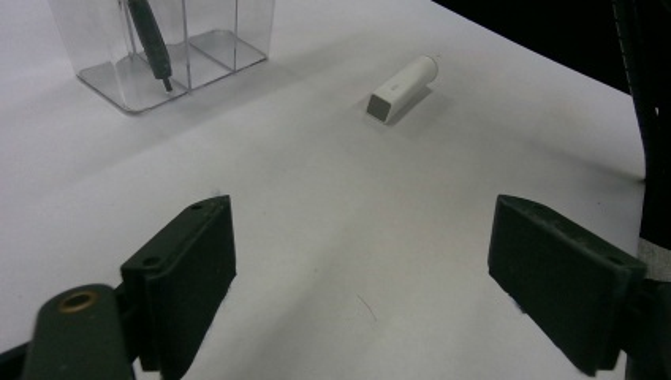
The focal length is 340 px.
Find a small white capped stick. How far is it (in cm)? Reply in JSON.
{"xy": [402, 86], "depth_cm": 26.5}
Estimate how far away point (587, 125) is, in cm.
34.5
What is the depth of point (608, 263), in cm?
6.3
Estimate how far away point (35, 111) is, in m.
0.192
